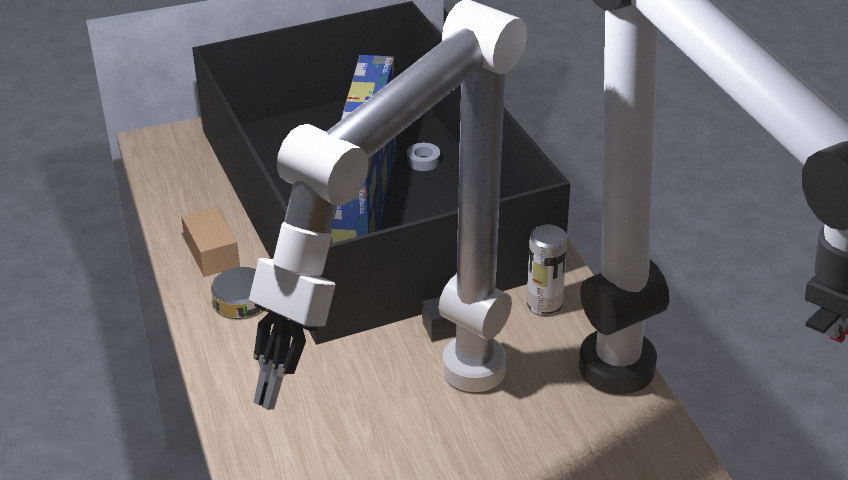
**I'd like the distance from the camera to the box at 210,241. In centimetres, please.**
205

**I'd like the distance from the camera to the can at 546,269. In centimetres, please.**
192

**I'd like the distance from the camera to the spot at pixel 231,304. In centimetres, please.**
196

